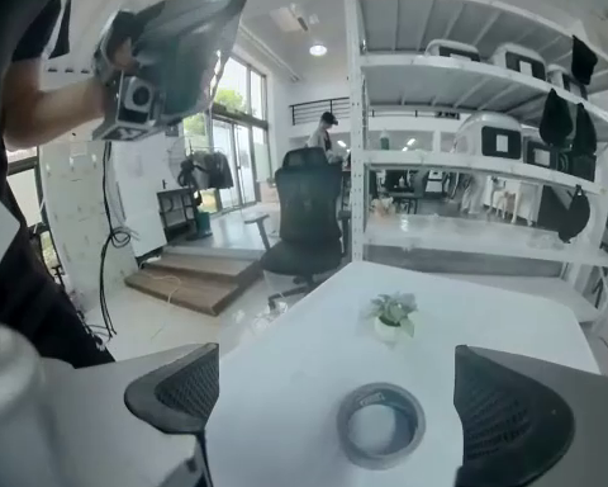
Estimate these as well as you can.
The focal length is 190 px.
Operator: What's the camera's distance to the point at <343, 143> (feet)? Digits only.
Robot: 18.2
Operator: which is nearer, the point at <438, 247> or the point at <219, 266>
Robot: point at <438, 247>
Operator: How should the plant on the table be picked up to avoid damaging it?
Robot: Gently by its pot, kept upright
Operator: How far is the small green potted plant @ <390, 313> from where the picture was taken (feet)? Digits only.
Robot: 0.8
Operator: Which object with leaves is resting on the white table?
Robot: A small potted plant
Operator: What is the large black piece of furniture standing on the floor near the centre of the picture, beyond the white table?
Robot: An office chair
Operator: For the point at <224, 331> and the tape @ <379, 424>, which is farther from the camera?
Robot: point at <224, 331>
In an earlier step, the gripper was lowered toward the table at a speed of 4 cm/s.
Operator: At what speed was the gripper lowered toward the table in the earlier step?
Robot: 4 cm/s
